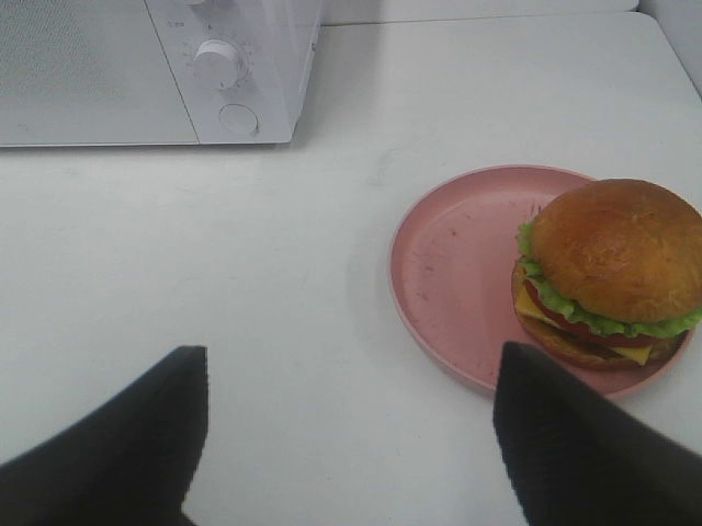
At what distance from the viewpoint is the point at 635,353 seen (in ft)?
1.08

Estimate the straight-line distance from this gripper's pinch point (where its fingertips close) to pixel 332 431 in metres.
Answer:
0.24

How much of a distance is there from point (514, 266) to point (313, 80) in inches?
13.43

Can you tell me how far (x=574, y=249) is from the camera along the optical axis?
32.6cm

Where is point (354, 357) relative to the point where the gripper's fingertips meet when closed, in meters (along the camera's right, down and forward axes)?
(0.002, 0.049, 0.259)

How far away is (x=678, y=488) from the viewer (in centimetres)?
6.7

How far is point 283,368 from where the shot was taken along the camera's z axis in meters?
0.38

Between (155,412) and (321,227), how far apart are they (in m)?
0.38

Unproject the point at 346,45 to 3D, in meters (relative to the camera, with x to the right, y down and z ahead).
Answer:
(-0.006, -0.235, 0.656)

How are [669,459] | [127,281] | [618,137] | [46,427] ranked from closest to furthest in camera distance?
[669,459]
[46,427]
[127,281]
[618,137]

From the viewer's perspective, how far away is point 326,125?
55.8 cm

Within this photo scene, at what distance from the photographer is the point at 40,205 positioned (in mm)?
513

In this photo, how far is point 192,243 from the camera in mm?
465

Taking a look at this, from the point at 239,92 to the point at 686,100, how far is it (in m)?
0.43

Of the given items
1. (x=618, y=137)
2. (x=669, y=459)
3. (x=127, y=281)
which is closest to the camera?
(x=669, y=459)

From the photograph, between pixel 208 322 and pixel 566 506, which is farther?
pixel 208 322

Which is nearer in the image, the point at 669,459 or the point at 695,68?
the point at 669,459

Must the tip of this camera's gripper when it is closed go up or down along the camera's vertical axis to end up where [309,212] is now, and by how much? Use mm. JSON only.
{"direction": "up", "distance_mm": 58}

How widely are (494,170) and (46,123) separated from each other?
41.4 cm

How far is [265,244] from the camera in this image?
18.00 inches

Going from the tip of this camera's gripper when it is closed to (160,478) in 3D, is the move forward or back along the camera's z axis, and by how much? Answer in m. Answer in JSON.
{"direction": "back", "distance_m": 0.028}

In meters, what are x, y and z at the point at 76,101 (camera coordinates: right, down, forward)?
(-0.248, -0.127, 0.500)

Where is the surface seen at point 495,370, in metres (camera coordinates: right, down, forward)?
(0.096, 0.086, 0.365)

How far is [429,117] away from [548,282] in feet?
0.86

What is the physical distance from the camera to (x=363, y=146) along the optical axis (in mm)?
531

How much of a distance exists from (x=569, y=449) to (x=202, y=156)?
50.5cm

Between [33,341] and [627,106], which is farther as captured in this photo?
[627,106]
